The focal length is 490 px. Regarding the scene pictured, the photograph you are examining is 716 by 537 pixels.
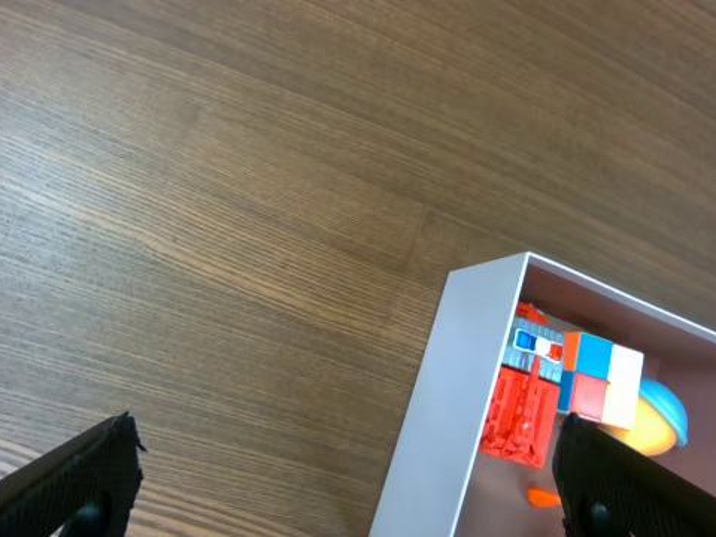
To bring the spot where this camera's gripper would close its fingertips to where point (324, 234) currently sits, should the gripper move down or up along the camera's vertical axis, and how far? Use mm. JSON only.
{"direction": "up", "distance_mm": 56}

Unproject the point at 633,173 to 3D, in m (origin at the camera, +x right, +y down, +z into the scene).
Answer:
(0.220, -0.076, 0.389)

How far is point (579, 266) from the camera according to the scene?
0.36 m

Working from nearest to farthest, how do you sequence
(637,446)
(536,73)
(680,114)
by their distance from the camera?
(637,446)
(536,73)
(680,114)

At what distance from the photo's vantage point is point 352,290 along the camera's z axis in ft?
1.04

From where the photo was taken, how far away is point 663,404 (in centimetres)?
31.3

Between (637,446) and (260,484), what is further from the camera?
(637,446)

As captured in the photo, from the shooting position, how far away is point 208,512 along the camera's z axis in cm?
27.6

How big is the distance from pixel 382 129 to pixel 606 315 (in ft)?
0.62

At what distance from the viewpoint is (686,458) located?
0.33 metres

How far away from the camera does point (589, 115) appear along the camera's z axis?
385mm

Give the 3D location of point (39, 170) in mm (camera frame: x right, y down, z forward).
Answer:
(-186, -57, 278)

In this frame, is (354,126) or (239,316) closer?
(239,316)

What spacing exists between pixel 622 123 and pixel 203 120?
0.33m

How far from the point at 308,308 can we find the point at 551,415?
0.16 metres

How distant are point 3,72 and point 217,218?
150 millimetres

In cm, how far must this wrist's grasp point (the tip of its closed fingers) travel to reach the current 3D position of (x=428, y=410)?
20.6

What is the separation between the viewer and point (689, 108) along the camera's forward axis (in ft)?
1.36

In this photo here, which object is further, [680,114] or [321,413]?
[680,114]

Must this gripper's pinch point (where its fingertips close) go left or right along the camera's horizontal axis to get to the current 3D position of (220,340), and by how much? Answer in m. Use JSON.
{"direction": "left", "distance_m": 0.081}

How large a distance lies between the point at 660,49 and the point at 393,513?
42.8 centimetres

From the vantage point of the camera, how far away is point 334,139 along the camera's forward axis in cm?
32.8

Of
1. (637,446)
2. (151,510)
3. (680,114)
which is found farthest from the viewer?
(680,114)

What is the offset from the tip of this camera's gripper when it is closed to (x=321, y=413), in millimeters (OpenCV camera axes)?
(-20, 57, 206)

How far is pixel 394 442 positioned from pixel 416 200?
0.16 m

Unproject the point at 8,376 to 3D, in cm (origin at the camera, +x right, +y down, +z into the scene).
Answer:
(-19.2, 5.9, 26.0)

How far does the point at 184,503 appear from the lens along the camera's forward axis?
27.4 centimetres
